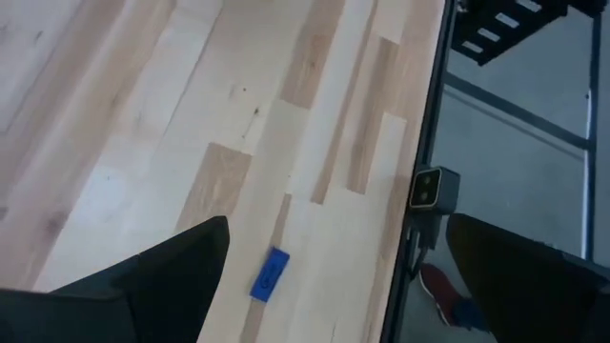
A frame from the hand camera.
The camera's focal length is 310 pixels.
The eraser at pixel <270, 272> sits 8.2 inches from the gripper's fingertips.
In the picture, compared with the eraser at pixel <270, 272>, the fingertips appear higher.
